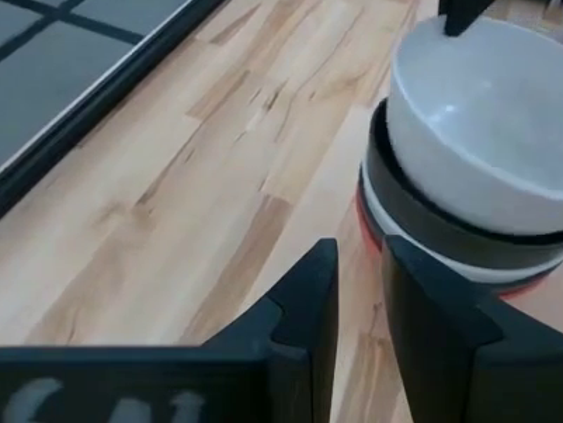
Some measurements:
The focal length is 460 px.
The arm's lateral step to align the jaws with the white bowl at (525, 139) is 0.127 metres right.
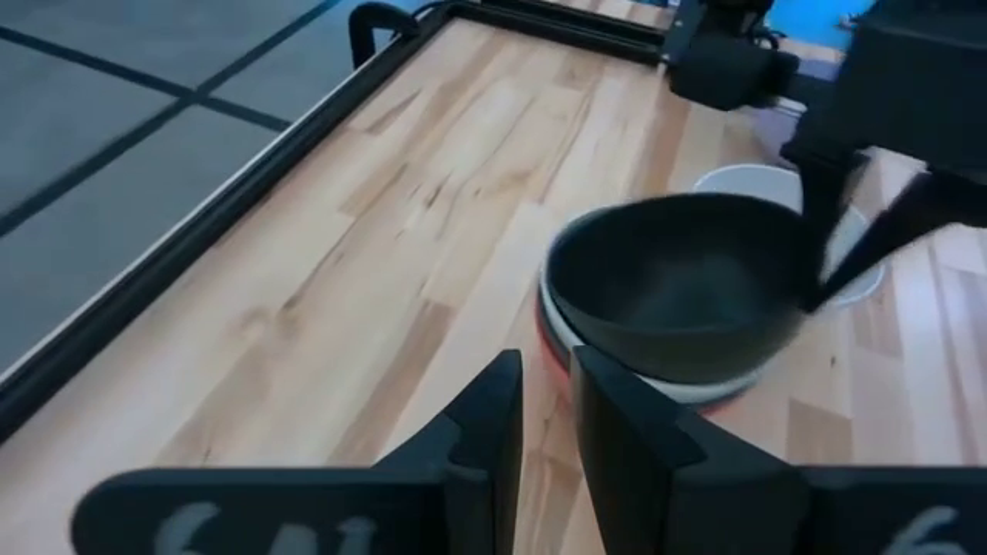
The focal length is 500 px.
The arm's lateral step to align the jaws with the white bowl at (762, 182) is 0.216 metres right.
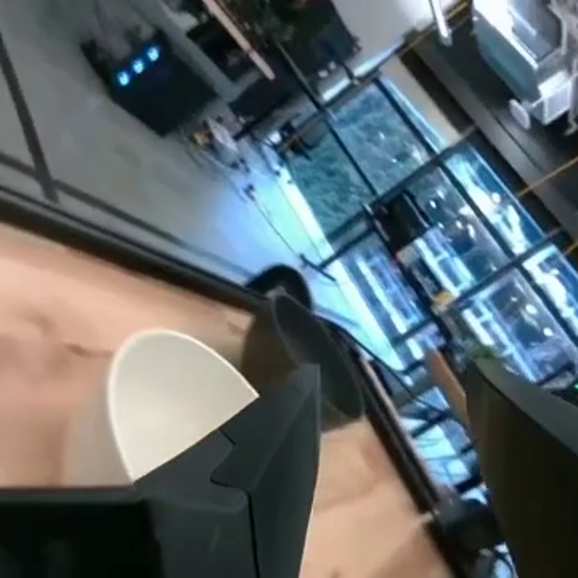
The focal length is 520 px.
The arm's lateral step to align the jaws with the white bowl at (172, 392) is 0.121 metres left.
